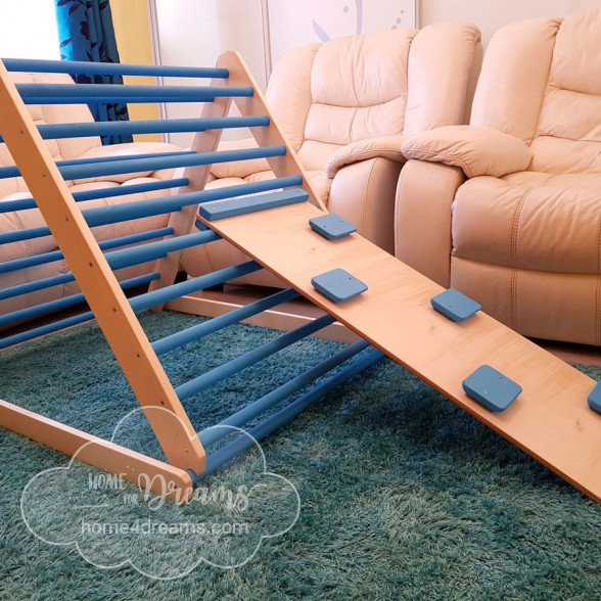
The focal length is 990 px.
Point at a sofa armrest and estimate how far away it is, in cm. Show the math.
Pixel: (470, 149)
Opposite edges: (403, 142), (532, 156)
Size in the image = √((532 - 403)² + (156 - 142)²) = 130 px
True size ≈ 33.2 cm
Distance = focal length × true size / size in the image = 990 × 33.2 / 130 = 252.8 cm
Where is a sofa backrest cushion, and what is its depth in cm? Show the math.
Pixel: (372, 87)
Opposite edges: (276, 113), (476, 54)
Size in the image = √((476 - 276)² + (113 - 54)²) = 209 px
True size ≈ 69.7 cm
Distance = focal length × true size / size in the image = 990 × 69.7 / 209 = 330.2 cm
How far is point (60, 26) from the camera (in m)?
3.869
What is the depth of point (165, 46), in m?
4.391
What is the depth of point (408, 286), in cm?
219.1
